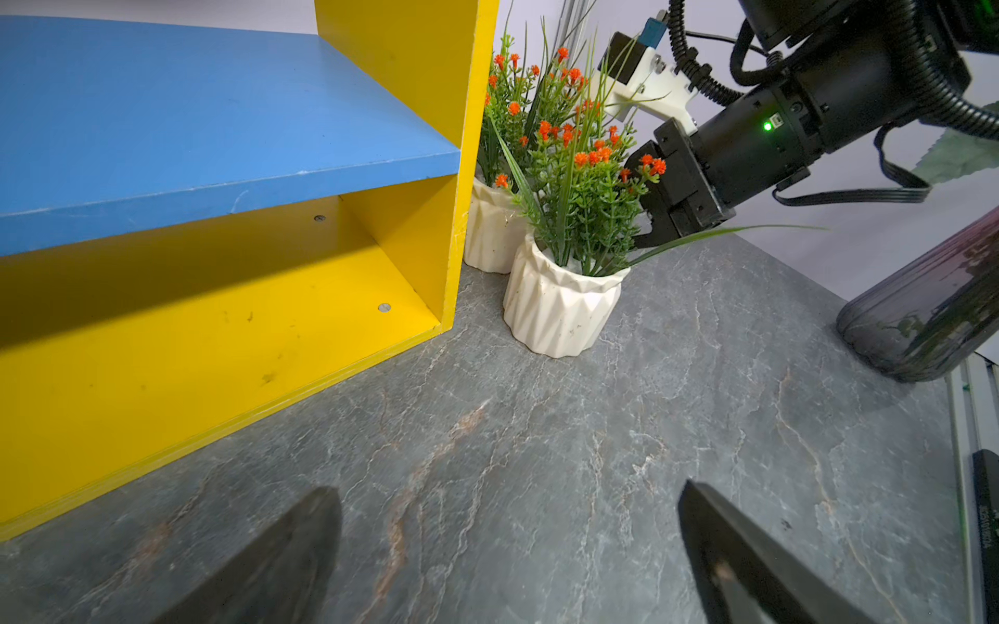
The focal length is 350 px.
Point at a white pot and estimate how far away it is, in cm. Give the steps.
Location: (560, 304)
Opposite edges: (508, 284), (607, 318)
Apparent size = sqrt((607 - 508)^2 + (318 - 284)^2) = 105 px
Actual size: about 8.3 cm
Depth = focal length * actual size / apparent size = 350 * 8.3 / 105 = 27.7 cm
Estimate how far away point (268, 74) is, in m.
0.208
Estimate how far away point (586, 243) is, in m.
0.236
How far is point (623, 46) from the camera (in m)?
0.242
